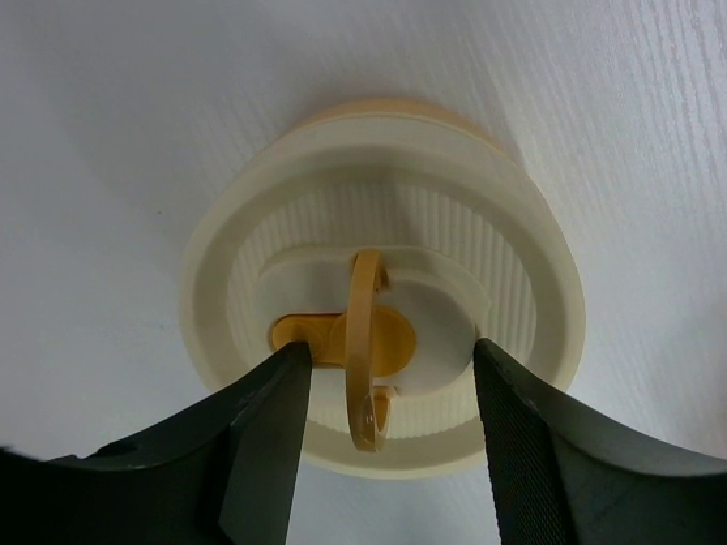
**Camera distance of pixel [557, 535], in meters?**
Roughly 0.072 m.

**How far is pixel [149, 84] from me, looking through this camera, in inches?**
That's 6.8 in.

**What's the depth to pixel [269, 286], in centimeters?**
It's about 13.9 cm away.

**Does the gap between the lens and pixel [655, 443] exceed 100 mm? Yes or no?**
No.

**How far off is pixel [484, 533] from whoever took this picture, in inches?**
Around 10.9 in.

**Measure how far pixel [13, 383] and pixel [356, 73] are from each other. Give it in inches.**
About 8.6 in, straight-line.

